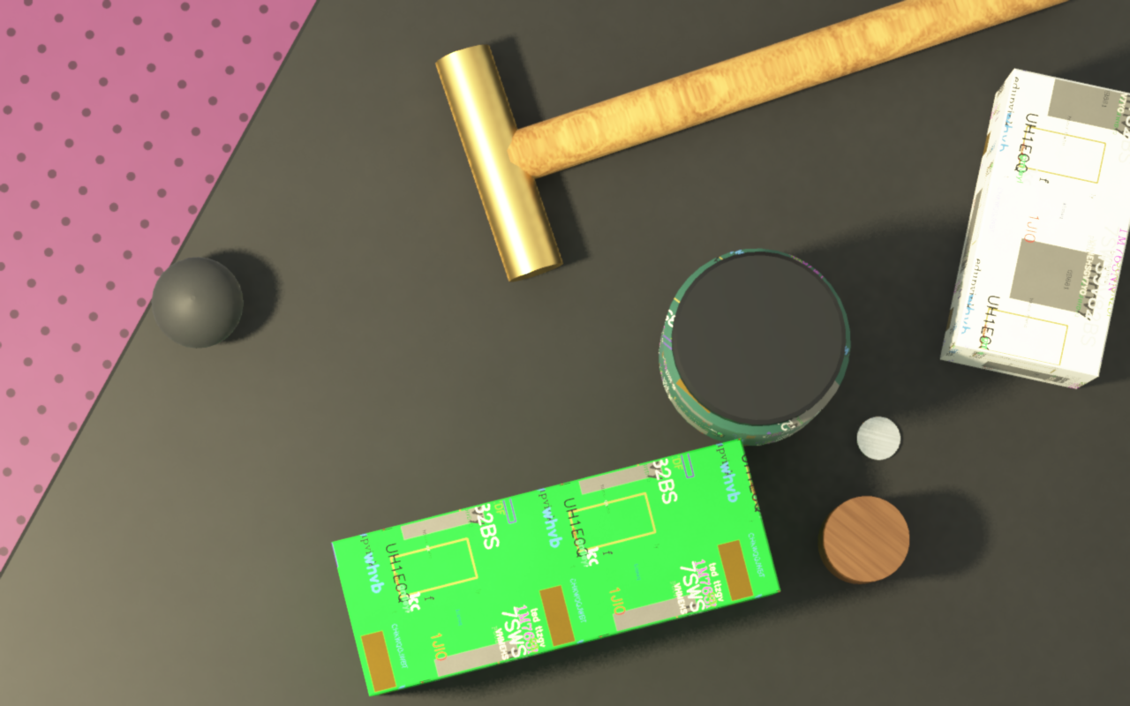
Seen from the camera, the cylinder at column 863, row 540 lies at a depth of 1.8 m.
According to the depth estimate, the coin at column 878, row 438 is 1.8 m from the camera.
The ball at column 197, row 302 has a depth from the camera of 1.8 m.
